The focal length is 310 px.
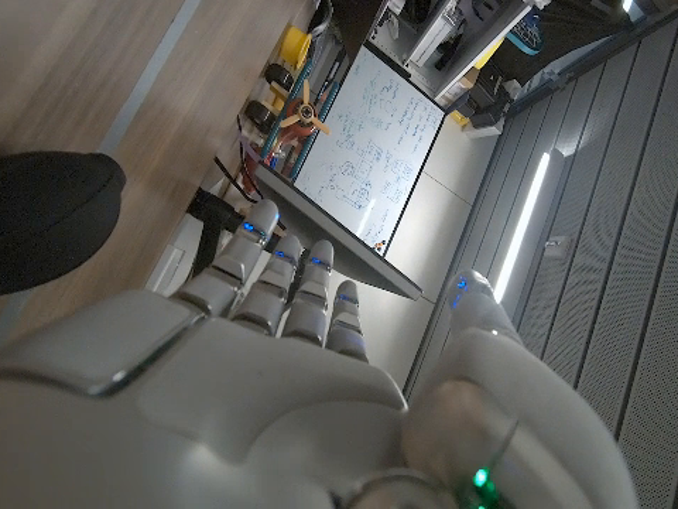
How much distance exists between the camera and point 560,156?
76.05 inches

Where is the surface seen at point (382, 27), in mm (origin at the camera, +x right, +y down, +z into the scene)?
(305, -1439, 2172)

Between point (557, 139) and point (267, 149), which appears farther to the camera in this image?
point (557, 139)

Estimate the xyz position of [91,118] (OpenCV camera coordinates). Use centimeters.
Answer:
(-15.3, -7.8, 21.0)

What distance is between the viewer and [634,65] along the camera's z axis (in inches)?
68.98

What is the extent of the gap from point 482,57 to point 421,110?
48.5 cm

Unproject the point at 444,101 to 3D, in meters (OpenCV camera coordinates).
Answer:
(0.774, -1.030, 2.253)

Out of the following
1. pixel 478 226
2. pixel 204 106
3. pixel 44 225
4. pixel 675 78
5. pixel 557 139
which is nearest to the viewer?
pixel 44 225

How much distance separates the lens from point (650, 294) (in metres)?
1.235

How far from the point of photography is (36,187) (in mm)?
147

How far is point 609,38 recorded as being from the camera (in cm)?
187.7

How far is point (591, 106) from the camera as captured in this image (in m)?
1.919

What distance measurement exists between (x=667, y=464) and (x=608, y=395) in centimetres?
27.1

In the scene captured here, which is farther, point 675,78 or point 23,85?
point 675,78

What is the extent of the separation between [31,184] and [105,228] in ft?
0.105

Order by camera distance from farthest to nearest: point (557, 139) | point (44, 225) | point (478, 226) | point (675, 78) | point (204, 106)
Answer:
1. point (478, 226)
2. point (557, 139)
3. point (675, 78)
4. point (204, 106)
5. point (44, 225)

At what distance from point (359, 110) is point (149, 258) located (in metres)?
1.965

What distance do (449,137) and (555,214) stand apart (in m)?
1.041

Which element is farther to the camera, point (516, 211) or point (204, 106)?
point (516, 211)

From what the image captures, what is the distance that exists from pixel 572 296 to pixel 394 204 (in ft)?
3.908

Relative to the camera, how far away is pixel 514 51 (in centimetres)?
195.7

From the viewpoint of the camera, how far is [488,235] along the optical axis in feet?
7.558

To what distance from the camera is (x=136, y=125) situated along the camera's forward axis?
0.261 metres
